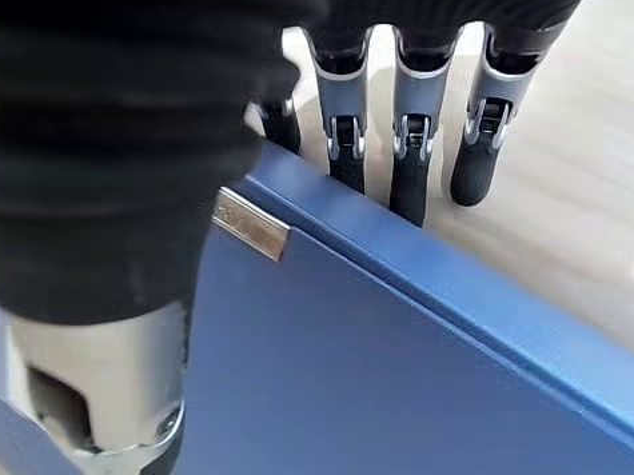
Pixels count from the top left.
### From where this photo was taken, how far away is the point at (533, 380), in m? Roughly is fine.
about 0.09m

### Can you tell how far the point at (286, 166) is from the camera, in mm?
about 127mm

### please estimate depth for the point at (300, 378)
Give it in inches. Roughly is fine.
about 5in

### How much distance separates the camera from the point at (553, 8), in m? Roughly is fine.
about 0.08m

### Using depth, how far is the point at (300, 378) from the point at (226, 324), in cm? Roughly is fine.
about 3cm

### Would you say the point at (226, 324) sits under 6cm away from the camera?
no

